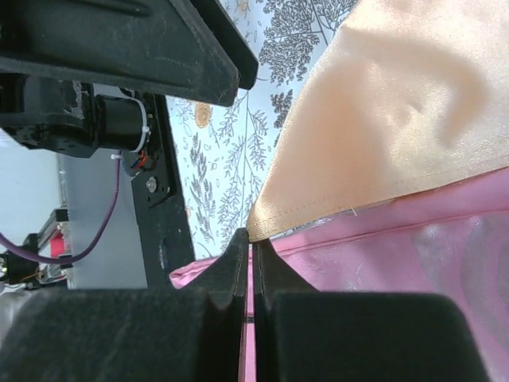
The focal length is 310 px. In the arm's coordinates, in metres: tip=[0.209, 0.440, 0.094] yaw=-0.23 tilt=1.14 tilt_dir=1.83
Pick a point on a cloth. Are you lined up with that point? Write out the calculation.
Cloth: at (439, 240)
Going straight down, the gripper lands at: (326, 229)
Offset right in the picture ≈ 0.062 m
Offset up in the picture ≈ -0.003 m
Picture right, in the arm's axes = (cos(yaw), sin(yaw)) = (cos(-0.23), sin(-0.23)) = (0.974, -0.228)
Picture up, in the arm's axes = (-sin(yaw), cos(yaw)) = (0.228, 0.974)
Move = offset right × picture right + offset up × picture up = 0.062 × (0.974, -0.228) + (-0.003) × (0.228, 0.974) = (0.060, -0.017) m
Goal = tip + move = (0.209, 0.440) + (0.060, -0.017) = (0.269, 0.423) m
Distance to move = √(0.060² + (-0.017)²) = 0.062 m
Lined up (within 0.02 m)? 0.062 ≥ 0.02, so no
